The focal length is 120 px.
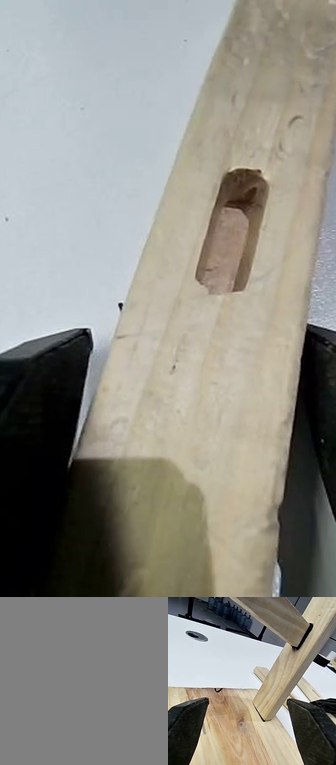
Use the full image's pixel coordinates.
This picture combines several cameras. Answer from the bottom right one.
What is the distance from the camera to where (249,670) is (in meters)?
0.336

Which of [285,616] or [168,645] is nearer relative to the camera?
[285,616]

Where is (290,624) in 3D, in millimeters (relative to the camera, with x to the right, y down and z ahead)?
(43, -63, 142)

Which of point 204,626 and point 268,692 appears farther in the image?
point 204,626

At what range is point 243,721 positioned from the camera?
0.541ft

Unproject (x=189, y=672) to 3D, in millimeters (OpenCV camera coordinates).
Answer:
(-115, -15, 226)

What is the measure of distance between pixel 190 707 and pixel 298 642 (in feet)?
0.473

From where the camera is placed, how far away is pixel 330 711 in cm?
28.3

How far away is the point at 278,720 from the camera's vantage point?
0.196 m

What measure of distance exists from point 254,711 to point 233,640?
1.142 ft

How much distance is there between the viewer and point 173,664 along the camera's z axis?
0.733 feet

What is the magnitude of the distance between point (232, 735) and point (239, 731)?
0.011 metres

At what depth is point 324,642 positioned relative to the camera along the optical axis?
15.8 cm

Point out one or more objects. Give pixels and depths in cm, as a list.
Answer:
- standing leg [299,654]: 16.5 cm

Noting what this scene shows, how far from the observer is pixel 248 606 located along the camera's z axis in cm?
11.6

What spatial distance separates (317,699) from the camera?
319mm

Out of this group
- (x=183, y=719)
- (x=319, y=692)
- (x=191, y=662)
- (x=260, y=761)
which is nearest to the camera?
(x=183, y=719)

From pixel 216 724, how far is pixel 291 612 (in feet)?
0.499
